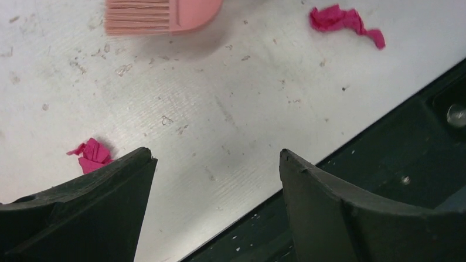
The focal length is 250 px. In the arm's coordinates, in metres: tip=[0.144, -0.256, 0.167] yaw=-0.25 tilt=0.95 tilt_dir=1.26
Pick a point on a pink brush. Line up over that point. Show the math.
Pink brush: at (153, 7)
Spot straight below the gripper: (209, 146)
Gap right in the picture ≈ -0.056 m
Gap up in the picture ≈ 0.132 m
Picture right, in the arm's axes = (cos(yaw), sin(yaw)) = (cos(-0.25), sin(-0.25)) = (0.969, -0.247)
Picture up, in the arm's axes = (-sin(yaw), cos(yaw)) = (0.247, 0.969)
Move = gap right × picture right + gap up × picture up = -0.056 × (0.969, -0.247) + 0.132 × (0.247, 0.969) = (-0.022, 0.142) m
Target = tip + move = (0.144, -0.256) + (-0.022, 0.142) = (0.122, -0.114) m
Distance to move = √((-0.022)² + 0.142²) = 0.144 m
Lined up before the move (within 0.02 m)? 0.144 ≥ 0.02, so no
